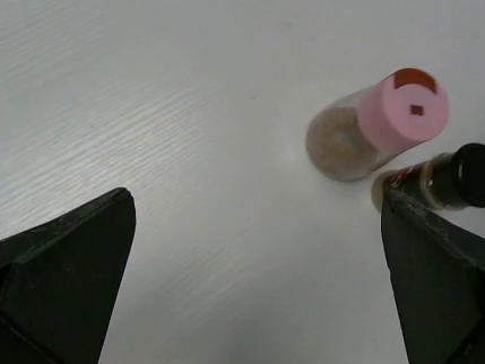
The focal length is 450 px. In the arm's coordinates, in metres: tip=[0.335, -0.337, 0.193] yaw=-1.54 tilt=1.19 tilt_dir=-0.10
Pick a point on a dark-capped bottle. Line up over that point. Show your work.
Dark-capped bottle: pixel (461, 178)
Where the gripper would land: (184, 239)
Error right in the picture ≈ 0.148 m
Error up in the picture ≈ 0.032 m
Picture right, in the arm's axes = (cos(yaw), sin(yaw)) = (cos(-1.54), sin(-1.54)) = (0.031, -1.000)
Picture up, in the arm's axes = (-sin(yaw), cos(yaw)) = (1.000, 0.031)
Move = error right × picture right + error up × picture up = 0.148 × (0.031, -1.000) + 0.032 × (1.000, 0.031) = (0.037, -0.147) m
Goal = tip + move = (0.335, -0.337) + (0.037, -0.147) = (0.372, -0.484) m
Length of the move = √(0.037² + (-0.147)²) = 0.152 m
Lined up already (within 0.02 m)? 0.152 ≥ 0.02, so no
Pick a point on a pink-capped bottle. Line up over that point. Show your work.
Pink-capped bottle: pixel (393, 117)
Where the gripper would land: (184, 239)
Error right in the picture ≈ 0.102 m
Error up in the picture ≈ 0.065 m
Picture right, in the arm's axes = (cos(yaw), sin(yaw)) = (cos(-1.54), sin(-1.54)) = (0.031, -1.000)
Picture up, in the arm's axes = (-sin(yaw), cos(yaw)) = (1.000, 0.031)
Move = error right × picture right + error up × picture up = 0.102 × (0.031, -1.000) + 0.065 × (1.000, 0.031) = (0.068, -0.100) m
Goal = tip + move = (0.335, -0.337) + (0.068, -0.100) = (0.403, -0.437) m
Length of the move = √(0.068² + (-0.100)²) = 0.121 m
Lined up already (within 0.02 m)? 0.121 ≥ 0.02, so no
